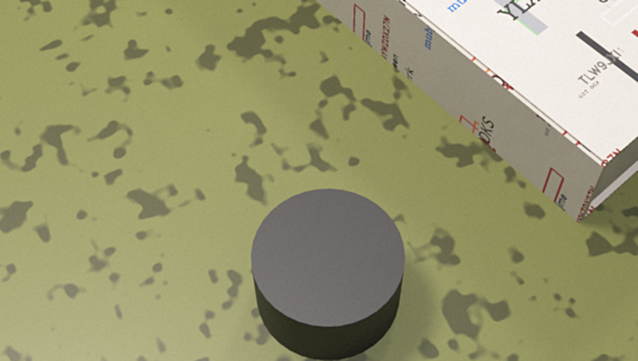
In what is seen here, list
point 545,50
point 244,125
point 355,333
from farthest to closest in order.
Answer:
point 244,125, point 545,50, point 355,333

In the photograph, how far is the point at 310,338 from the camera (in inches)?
10.13

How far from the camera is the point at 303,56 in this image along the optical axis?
0.320m

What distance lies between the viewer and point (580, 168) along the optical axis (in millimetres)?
272

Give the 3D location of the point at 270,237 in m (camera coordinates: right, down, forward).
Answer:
(-0.012, 0.014, 0.262)

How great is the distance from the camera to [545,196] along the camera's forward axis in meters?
0.293

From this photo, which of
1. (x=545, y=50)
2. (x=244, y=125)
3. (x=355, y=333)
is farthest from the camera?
(x=244, y=125)

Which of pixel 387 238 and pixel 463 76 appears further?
pixel 463 76

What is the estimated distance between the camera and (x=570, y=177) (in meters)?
0.278

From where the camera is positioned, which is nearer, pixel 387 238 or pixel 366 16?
pixel 387 238

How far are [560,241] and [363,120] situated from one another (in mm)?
67

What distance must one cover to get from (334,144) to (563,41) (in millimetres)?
71

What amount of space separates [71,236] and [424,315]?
100mm

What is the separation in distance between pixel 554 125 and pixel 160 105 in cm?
11.6

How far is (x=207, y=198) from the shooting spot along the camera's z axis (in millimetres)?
294

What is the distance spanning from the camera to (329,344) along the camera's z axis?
259mm

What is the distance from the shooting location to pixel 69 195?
295 mm

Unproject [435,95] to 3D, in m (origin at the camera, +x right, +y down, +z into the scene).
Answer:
(0.035, -0.025, 0.308)

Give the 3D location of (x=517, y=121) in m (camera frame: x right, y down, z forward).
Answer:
(0.054, -0.016, 0.281)

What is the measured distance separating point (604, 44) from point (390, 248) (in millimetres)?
83

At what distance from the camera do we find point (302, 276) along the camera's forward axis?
0.256 metres

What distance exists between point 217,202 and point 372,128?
5.1 cm
